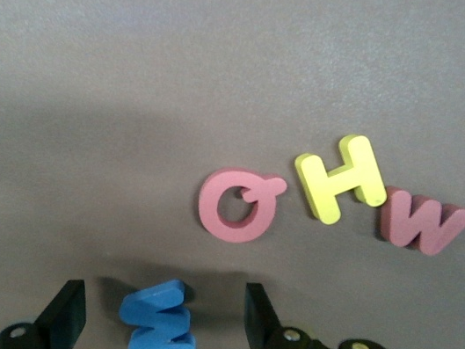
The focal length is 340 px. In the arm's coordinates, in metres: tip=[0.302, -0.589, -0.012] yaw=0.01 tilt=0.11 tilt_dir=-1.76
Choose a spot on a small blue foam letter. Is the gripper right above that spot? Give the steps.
Small blue foam letter: at (159, 322)
Spot straight below the gripper: (165, 304)
Gap right in the image ≈ -0.001 m
Gap up in the image ≈ -0.003 m
Image right, in the arm's axes = (cos(yaw), sin(yaw)) = (cos(0.01), sin(0.01)) = (1.000, 0.010)
Image up, in the arm's axes = (-sin(yaw), cos(yaw)) = (-0.010, 1.000)
Move = gap right × image right + gap up × image up = -0.001 × (1.000, 0.010) + (-0.003) × (-0.010, 1.000) = (-0.001, -0.003) m
Target = tip + move = (0.302, -0.589) + (-0.001, -0.003) = (0.301, -0.592) m
Length of the move = √((-0.001)² + (-0.003)²) = 0.003 m
Lined up (within 0.02 m)? 0.003 < 0.02, so yes
